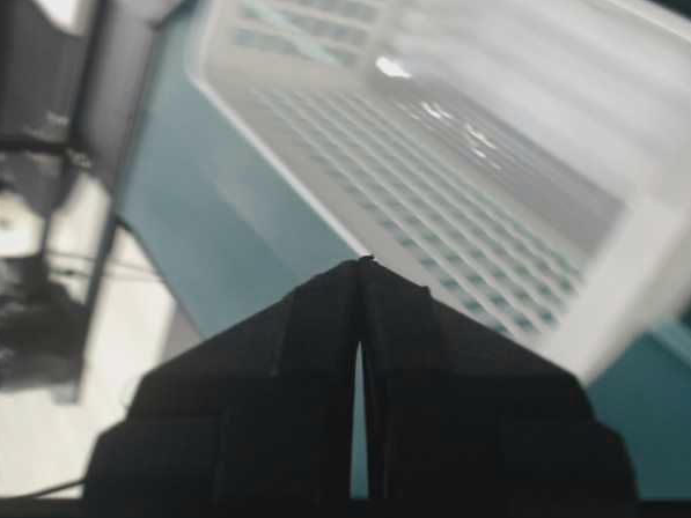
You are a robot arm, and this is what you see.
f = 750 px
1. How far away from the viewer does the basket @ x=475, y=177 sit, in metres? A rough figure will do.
0.41
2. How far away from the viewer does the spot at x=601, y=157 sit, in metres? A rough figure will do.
0.36
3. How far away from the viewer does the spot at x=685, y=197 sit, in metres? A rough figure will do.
0.23
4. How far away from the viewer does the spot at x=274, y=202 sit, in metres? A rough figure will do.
0.57
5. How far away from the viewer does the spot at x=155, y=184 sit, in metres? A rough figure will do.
0.72
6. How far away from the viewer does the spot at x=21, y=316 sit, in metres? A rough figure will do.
0.89
